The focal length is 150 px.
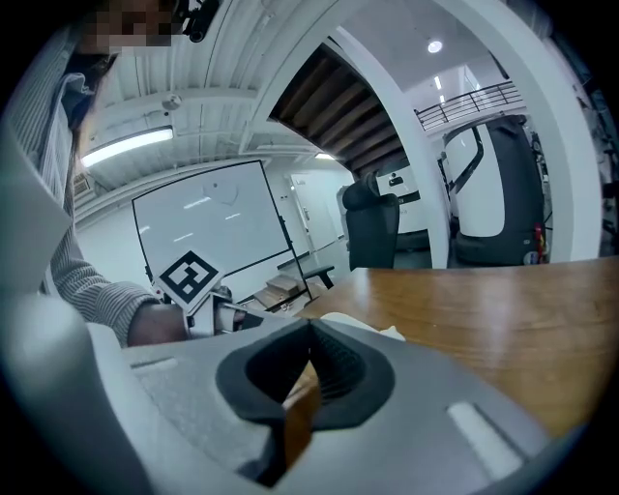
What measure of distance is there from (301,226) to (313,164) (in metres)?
1.852

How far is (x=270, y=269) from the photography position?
295.9 centimetres

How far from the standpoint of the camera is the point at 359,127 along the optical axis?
1794 mm

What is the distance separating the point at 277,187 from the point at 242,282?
2.217 metres

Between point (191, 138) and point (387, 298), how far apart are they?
116.52 inches

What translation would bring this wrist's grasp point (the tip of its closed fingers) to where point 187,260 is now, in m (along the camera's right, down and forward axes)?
(-0.141, -0.037, 0.038)

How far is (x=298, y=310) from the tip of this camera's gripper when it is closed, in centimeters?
192.7

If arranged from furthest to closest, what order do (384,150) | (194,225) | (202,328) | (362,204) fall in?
(384,150) → (194,225) → (362,204) → (202,328)

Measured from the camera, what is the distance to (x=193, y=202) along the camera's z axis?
0.957 meters

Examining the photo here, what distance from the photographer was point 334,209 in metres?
4.032

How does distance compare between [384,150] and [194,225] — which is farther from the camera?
[384,150]

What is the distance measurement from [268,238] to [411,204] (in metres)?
1.519

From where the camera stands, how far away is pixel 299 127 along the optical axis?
1.956m

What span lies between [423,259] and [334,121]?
2241 mm

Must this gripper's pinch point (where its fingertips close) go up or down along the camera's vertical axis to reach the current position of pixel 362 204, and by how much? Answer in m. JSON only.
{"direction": "up", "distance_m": 0.296}

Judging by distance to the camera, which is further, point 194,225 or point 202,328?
point 194,225

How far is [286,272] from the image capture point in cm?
300.7

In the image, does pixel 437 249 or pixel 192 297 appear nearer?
pixel 192 297

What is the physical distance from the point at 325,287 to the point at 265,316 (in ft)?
4.897

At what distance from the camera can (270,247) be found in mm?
1246

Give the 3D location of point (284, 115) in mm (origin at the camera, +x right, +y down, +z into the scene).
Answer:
(-388, -1951, 1719)

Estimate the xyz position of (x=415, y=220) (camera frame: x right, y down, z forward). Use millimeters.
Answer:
(1149, -286, 1398)

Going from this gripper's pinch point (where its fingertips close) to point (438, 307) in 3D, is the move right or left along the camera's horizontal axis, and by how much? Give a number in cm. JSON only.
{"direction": "right", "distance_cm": 27.4}

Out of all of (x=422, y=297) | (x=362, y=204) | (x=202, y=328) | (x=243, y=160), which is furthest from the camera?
(x=243, y=160)

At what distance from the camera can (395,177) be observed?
1.427 metres

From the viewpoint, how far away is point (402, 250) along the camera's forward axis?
5.439 ft

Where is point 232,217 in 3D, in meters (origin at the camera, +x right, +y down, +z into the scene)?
(-0.643, -0.245, 1.102)
